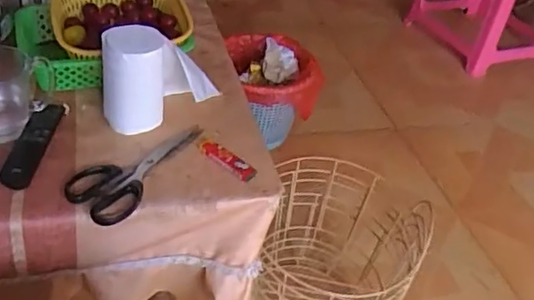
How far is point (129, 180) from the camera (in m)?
0.664
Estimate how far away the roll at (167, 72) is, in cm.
71.9
